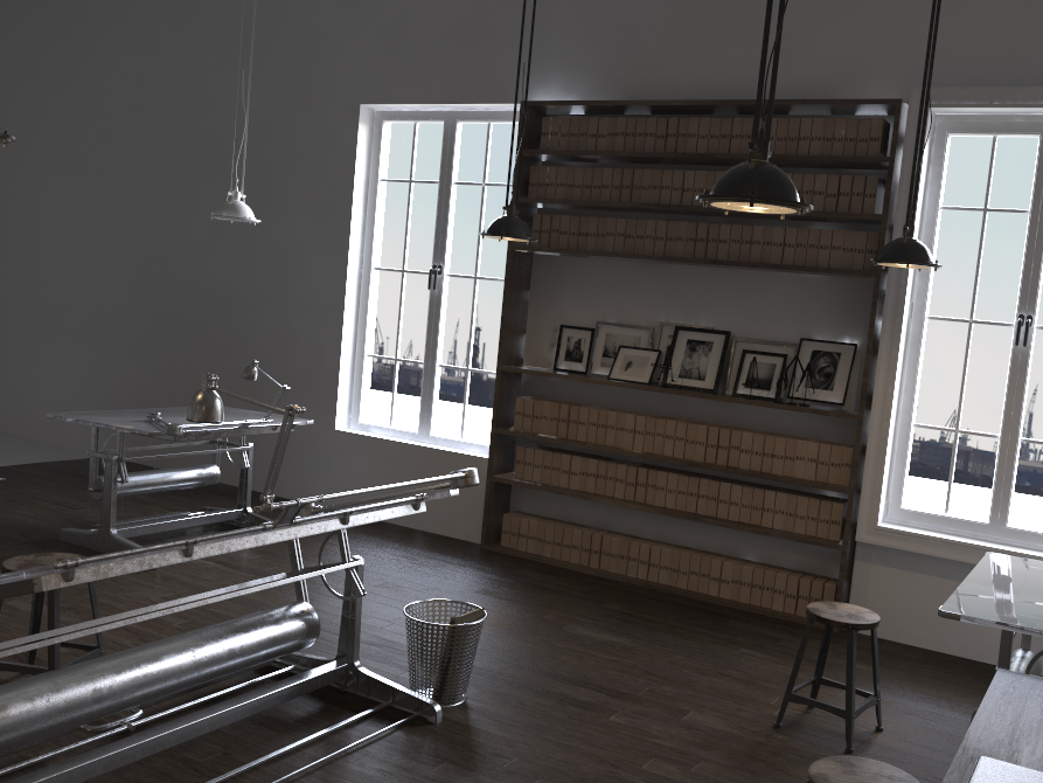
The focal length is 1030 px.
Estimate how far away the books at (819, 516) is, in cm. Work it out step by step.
Opposite edges: (819, 499), (815, 536)
Real size: about 21.8 cm
Size in pixels = sqrt((819 - 815)^2 + (536 - 499)^2) = 37 px
Distance = focal length * real size / size in pixels = 1030 * 21.8 / 37 = 606.9 cm
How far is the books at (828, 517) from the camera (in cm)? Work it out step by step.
Opposite edges: (829, 499), (825, 538)
Real size: about 23.0 cm
Size in pixels = sqrt((829 - 825)^2 + (538 - 499)^2) = 39 px
Distance = focal length * real size / size in pixels = 1030 * 23.0 / 39 = 607.4 cm
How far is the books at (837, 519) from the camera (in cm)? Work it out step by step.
Opposite edges: (838, 501), (834, 540)
Real size: about 23.0 cm
Size in pixels = sqrt((838 - 834)^2 + (540 - 501)^2) = 39 px
Distance = focal length * real size / size in pixels = 1030 * 23.0 / 39 = 607.4 cm
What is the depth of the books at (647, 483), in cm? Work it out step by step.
Opposite edges: (646, 467), (643, 503)
Real size: about 22.7 cm
Size in pixels = sqrt((646 - 643)^2 + (503 - 467)^2) = 36 px
Distance = focal length * real size / size in pixels = 1030 * 22.7 / 36 = 649.5 cm
